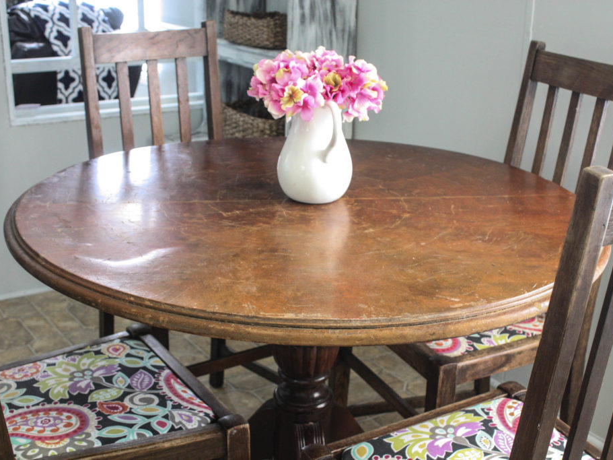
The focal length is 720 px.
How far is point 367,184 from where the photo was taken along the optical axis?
1832 mm

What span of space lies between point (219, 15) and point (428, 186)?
1.98 metres

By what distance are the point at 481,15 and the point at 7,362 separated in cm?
205

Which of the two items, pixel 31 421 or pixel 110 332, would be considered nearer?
pixel 31 421

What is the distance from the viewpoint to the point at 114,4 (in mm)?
3160

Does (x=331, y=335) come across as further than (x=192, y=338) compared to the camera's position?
No

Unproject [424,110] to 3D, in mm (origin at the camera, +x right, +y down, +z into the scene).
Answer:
(456, -461, 2768)

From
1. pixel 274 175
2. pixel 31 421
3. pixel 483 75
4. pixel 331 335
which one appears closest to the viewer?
pixel 331 335

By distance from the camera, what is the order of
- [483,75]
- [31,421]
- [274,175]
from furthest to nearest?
[483,75]
[274,175]
[31,421]

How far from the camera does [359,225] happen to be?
1524mm

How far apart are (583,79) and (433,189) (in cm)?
55

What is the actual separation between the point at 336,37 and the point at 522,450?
88.7 inches

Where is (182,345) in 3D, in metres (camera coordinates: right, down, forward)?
(-0.48, 0.44, 2.74)

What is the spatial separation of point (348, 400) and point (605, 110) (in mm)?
1219

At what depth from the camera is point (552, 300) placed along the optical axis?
0.89 meters

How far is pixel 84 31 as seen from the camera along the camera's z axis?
214 centimetres

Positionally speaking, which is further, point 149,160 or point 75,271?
point 149,160

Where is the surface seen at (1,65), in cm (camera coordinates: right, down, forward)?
(-119, -64, 278)

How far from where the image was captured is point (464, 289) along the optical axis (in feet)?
4.06

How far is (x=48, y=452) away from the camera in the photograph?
126 cm

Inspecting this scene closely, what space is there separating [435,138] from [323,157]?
1257 mm

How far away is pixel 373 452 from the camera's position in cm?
126

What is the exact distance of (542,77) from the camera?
6.84 feet
